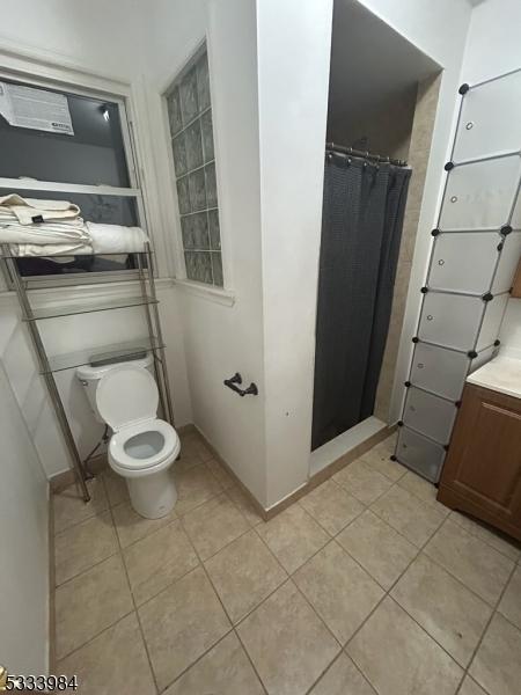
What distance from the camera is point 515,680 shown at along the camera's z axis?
38.3 inches

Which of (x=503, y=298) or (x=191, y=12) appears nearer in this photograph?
(x=191, y=12)

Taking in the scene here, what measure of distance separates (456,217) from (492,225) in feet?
0.57

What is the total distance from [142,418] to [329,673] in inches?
55.5

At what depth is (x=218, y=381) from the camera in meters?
1.67

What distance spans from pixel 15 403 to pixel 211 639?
1437 mm

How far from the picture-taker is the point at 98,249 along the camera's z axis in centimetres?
139

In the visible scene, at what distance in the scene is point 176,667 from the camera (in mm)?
1018

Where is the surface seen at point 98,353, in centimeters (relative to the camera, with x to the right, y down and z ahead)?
(-97, 4, 167)

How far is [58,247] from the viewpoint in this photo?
128 cm

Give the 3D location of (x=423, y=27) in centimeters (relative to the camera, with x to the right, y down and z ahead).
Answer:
(72, -143, 123)

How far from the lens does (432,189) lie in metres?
1.60

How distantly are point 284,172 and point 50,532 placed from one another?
2.08 meters

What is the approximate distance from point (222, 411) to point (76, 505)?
3.33 ft

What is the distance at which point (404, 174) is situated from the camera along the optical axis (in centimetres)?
158

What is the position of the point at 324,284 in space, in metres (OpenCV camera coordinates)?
(0.35, -0.34, 1.51)

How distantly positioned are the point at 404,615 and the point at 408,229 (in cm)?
194

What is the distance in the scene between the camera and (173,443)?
151 centimetres

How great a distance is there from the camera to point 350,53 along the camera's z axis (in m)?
1.32

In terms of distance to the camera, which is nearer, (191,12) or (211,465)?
(191,12)

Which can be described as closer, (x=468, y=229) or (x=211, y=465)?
(x=468, y=229)
